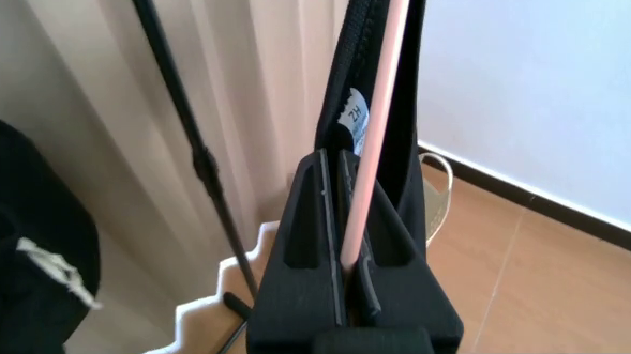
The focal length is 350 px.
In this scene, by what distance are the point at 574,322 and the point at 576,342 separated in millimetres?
65

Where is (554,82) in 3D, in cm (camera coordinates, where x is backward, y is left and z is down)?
(-105.6, -71.6, -28.4)

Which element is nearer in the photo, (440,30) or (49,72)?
(49,72)

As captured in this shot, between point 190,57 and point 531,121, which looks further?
point 531,121

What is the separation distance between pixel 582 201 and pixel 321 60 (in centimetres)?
106.3

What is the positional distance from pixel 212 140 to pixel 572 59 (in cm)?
101.3

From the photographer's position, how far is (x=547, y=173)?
127.1 centimetres

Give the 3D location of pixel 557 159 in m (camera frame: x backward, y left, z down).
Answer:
(-1.217, -0.835, -0.060)

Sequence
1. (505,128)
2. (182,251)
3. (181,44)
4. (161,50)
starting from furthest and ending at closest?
(505,128) > (182,251) > (181,44) > (161,50)

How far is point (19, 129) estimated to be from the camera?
0.477m

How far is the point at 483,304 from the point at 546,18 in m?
0.881

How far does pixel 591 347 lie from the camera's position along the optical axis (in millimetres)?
1061

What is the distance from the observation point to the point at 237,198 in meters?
1.032

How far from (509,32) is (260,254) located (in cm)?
107.2

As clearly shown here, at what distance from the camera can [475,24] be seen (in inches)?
41.80

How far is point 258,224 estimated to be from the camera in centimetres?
122.3

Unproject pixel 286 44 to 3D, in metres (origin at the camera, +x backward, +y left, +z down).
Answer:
(-0.892, 0.076, -0.343)

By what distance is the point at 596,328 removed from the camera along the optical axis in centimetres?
109.3

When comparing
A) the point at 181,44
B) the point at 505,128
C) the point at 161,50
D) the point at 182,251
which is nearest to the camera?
the point at 161,50

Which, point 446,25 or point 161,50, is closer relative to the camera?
point 161,50

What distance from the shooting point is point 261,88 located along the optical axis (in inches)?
34.91

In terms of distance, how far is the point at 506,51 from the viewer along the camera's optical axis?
1068mm

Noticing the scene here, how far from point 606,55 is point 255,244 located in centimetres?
119.0
